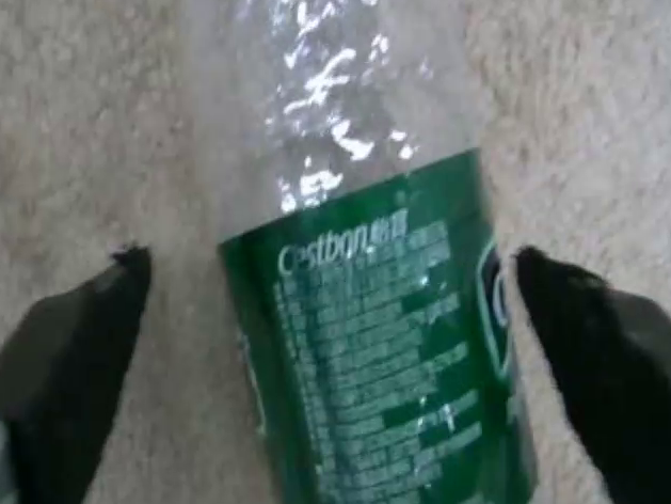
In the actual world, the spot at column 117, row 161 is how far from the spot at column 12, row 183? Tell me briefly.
~0.022m
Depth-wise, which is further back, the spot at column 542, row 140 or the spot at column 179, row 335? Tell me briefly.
The spot at column 542, row 140 is the farther one.
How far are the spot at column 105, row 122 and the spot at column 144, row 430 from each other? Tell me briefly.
I get 0.053m.
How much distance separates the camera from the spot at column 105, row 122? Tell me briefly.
Roughly 0.111m.
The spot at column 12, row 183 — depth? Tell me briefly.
0.104m, roughly.
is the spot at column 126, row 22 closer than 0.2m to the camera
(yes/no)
yes
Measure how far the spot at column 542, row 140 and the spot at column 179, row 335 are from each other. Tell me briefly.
The distance is about 0.111m.
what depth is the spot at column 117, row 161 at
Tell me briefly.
Estimated at 0.112m.
